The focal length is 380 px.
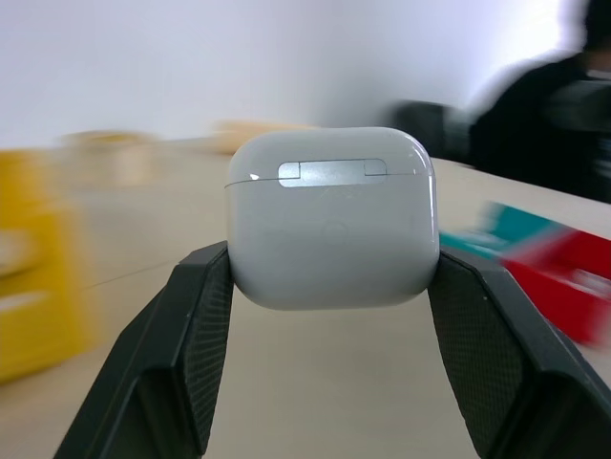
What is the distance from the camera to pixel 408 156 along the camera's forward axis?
0.090 metres

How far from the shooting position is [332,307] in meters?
0.095

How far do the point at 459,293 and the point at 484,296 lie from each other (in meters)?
0.012

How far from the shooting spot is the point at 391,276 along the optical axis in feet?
0.294

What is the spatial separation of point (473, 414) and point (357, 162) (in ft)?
0.193

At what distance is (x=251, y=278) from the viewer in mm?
92

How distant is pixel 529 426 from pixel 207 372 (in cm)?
5.7

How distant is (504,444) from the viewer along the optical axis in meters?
0.064

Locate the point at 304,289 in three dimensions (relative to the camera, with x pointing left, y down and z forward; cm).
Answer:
(0.0, 1.4, 9.2)

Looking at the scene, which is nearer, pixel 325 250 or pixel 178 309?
pixel 178 309

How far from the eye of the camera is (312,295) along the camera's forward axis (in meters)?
0.092

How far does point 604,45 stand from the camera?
83.3 cm

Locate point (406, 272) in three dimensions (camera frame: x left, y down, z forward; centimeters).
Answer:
(-2.4, 1.0, 8.9)

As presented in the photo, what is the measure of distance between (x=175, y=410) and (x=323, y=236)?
0.156 feet

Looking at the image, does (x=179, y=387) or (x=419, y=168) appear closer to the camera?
(x=179, y=387)

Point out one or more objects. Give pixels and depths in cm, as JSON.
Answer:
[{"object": "case", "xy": [332, 217], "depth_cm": 9.0}]

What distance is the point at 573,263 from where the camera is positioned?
384 millimetres
